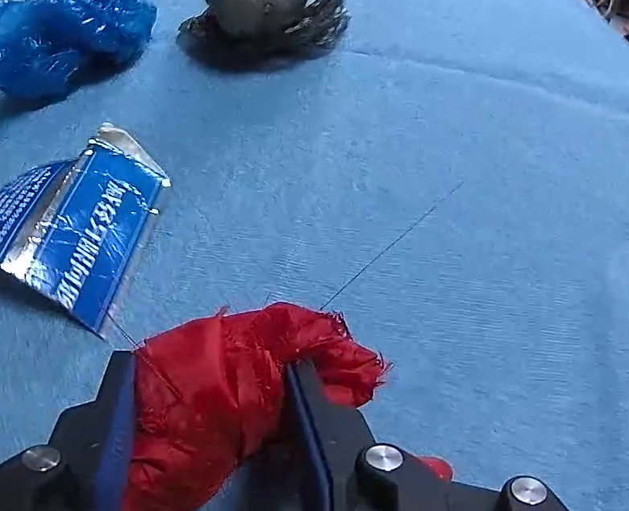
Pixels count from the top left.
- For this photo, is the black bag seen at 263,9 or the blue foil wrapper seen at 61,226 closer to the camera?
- The blue foil wrapper is closest.
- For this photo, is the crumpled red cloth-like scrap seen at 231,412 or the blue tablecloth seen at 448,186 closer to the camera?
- The crumpled red cloth-like scrap is closest.
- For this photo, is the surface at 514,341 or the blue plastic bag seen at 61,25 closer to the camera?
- The surface at 514,341 is closest.
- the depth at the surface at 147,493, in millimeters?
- About 97 mm from the camera.
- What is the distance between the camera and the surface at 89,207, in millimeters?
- Around 169 mm.
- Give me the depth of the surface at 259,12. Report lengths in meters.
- Close to 0.225 m.
